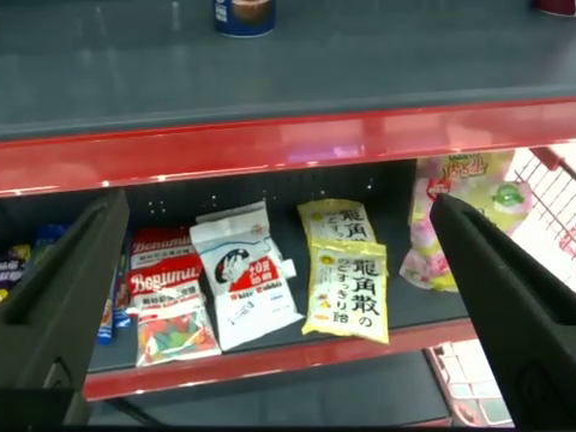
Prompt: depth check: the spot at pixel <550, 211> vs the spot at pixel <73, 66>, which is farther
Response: the spot at pixel <550, 211>

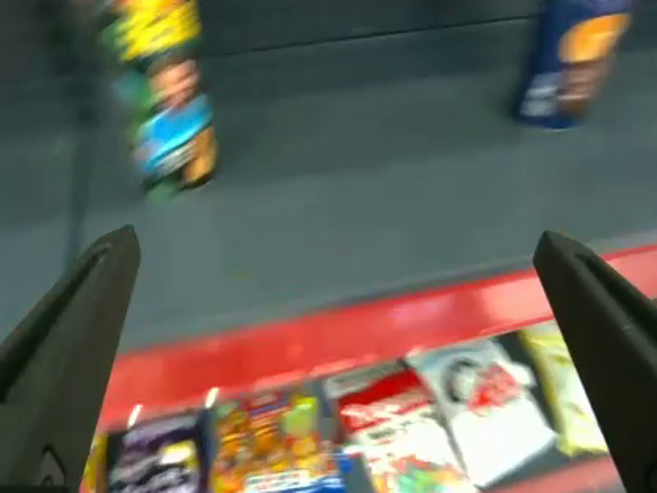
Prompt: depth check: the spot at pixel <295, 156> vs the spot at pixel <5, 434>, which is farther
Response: the spot at pixel <295, 156>

